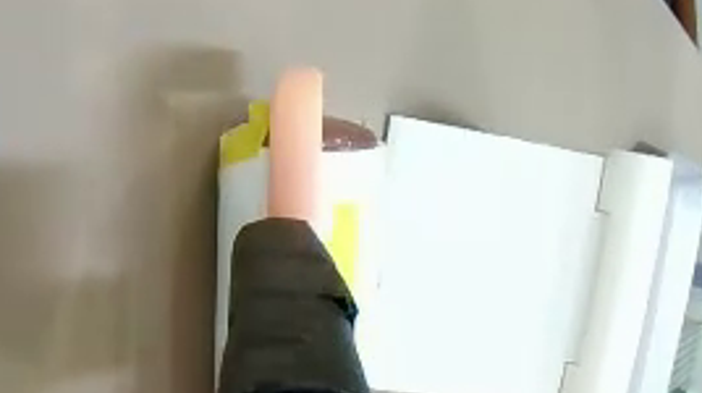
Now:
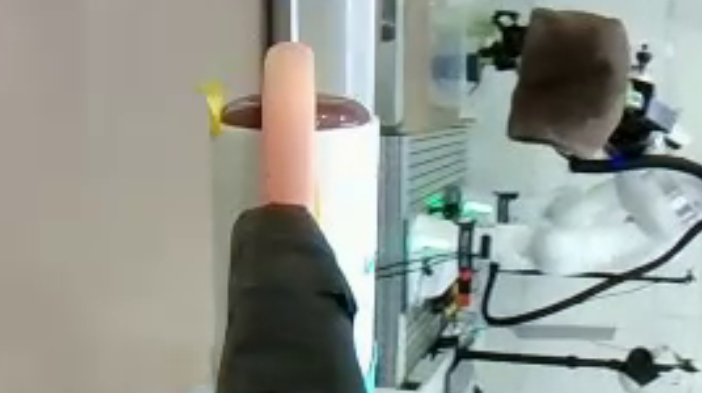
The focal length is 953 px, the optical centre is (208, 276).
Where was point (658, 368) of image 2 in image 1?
out of view
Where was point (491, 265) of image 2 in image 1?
out of view
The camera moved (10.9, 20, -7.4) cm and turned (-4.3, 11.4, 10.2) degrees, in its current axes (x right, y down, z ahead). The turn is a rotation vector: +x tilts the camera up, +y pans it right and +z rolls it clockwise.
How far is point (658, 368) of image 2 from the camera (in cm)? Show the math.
Same point in image 1: out of view, so can't triangulate
Depth ~ 241.4 cm
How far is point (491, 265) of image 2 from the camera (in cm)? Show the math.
Same point in image 1: out of view, so can't triangulate
Depth ~ 212.7 cm
